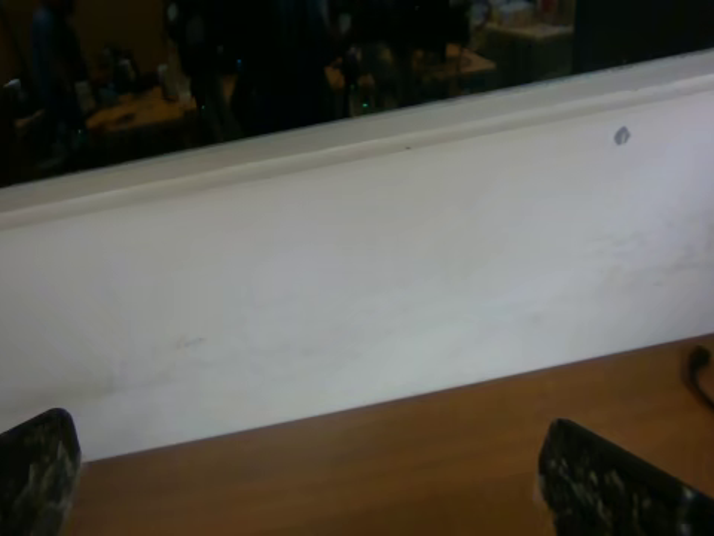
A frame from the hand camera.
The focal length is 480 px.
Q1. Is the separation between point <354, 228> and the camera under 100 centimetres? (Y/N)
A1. Y

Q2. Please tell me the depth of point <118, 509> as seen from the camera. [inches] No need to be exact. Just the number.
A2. 23

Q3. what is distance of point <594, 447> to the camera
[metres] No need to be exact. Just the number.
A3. 0.08

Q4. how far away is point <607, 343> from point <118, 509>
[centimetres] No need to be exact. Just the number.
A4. 70

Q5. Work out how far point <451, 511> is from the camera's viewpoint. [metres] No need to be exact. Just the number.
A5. 0.55

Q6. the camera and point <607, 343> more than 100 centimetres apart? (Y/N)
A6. N

